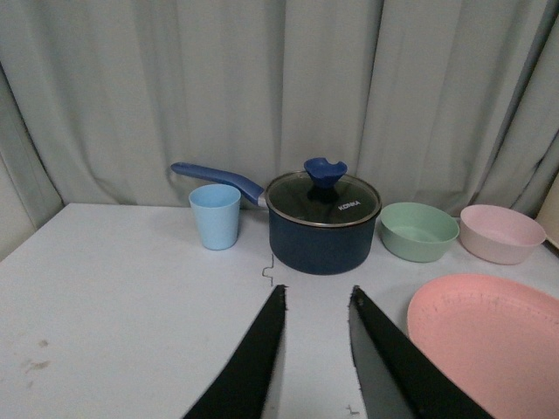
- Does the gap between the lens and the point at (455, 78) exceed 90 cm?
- No.
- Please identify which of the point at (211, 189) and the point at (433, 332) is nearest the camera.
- The point at (433, 332).
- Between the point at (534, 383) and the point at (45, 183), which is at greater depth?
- The point at (45, 183).
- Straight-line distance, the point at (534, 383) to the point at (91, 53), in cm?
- 68.1 cm.
